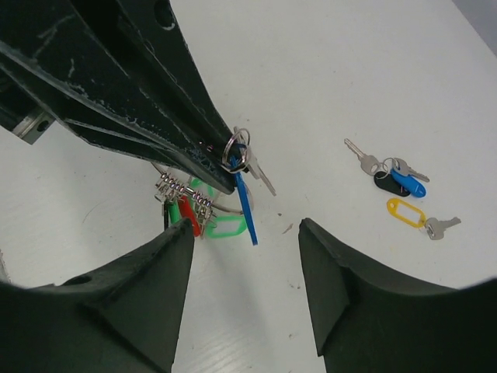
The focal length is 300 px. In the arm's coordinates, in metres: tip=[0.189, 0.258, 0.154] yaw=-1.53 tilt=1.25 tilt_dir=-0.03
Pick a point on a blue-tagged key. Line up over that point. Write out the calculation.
Blue-tagged key: pixel (241, 186)
Where the gripper would land: (215, 260)
Offset right in the image ≈ -0.004 m
Offset up in the image ≈ 0.018 m
Image right, in the arm's axes = (cos(yaw), sin(yaw)) = (cos(-1.53), sin(-1.53)) = (0.041, -0.999)
Image up, in the arm's axes = (-sin(yaw), cos(yaw)) = (0.999, 0.041)
Move = offset right · image right + offset up · image up = -0.004 · (0.041, -0.999) + 0.018 · (0.999, 0.041) = (0.018, 0.005) m
New position = tip + move = (0.189, 0.258) + (0.018, 0.005) = (0.207, 0.263) m
Length of the move = √(0.018² + 0.005²) = 0.019 m
Already lined up (within 0.02 m)? 0.019 < 0.02, so yes
